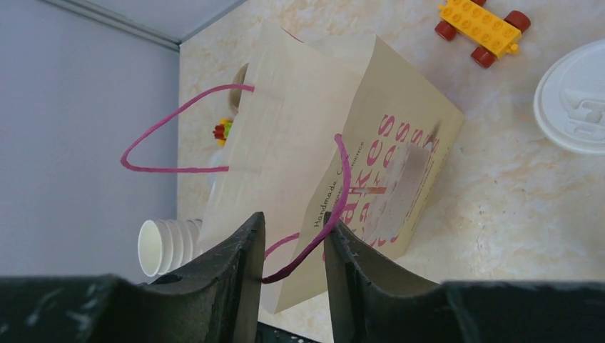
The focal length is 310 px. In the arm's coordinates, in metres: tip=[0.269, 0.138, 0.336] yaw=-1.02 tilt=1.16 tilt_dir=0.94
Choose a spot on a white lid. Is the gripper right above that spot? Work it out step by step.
White lid: at (570, 92)
Where the gripper would land: (462, 218)
Gap right in the picture ≈ 0.114 m
Gap up in the picture ≈ 0.098 m
Picture right, in the arm's axes = (cos(yaw), sin(yaw)) = (cos(-1.02), sin(-1.02)) = (0.523, -0.852)
Picture up, in the arm's axes = (-sin(yaw), cos(yaw)) = (0.852, 0.523)
Move = gap right × picture right + gap up × picture up = 0.114 × (0.523, -0.852) + 0.098 × (0.852, 0.523) = (0.143, -0.046) m
Goal = tip + move = (0.269, 0.138) + (0.143, -0.046) = (0.412, 0.092) m
Length of the move = √(0.143² + (-0.046)²) = 0.150 m
Lined up (within 0.02 m)? 0.150 ≥ 0.02, so no
